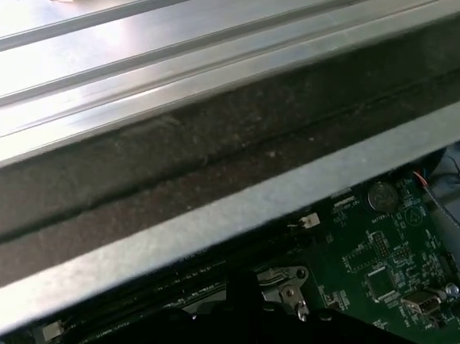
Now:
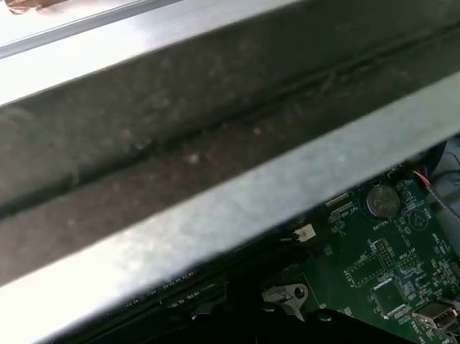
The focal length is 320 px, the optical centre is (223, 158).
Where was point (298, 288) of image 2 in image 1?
[299, 270]
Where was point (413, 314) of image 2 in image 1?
[401, 300]
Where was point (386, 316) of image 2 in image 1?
[376, 300]
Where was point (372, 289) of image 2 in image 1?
[366, 275]
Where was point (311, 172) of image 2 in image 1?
[344, 167]
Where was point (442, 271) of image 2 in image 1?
[431, 264]
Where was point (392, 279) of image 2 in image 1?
[385, 267]
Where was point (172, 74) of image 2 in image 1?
[262, 100]
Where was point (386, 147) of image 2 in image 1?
[393, 154]
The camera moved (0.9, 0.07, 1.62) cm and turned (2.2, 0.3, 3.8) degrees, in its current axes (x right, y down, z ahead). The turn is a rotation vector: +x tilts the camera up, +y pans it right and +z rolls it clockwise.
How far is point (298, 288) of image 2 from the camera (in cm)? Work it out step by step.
Same point in image 1: (299, 270)
Lens distortion: small
With the camera's turn undone = (299, 270) rotated by (-2.2, -0.3, -3.8) degrees = (306, 278)
Parallax in y = 278 - 288 = -10 px
Pixels from centre = 278 - 158 = 120 px
Depth = (focal length · move down - pixels from centre · move ahead) / parallax = (320 · 0.07 - 120 · 1.62) / (-10) = (22.4 - 194.4) / (-10) = -172 / (-10) = 17.2 cm
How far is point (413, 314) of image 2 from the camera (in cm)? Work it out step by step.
Same point in image 1: (401, 300)
Lens distortion: small
With the camera's turn undone = (401, 300) rotated by (-2.2, -0.3, -3.8) degrees = (411, 302)
Parallax in y = 302 - 314 = -12 px
Pixels from centre = 302 - 158 = 144 px
Depth = (focal length · move down - pixels from centre · move ahead) / parallax = (320 · 0.07 - 144 · 1.62) / (-12) = (22.4 - 233.28) / (-12) = -210.88 / (-12) = 17.6 cm
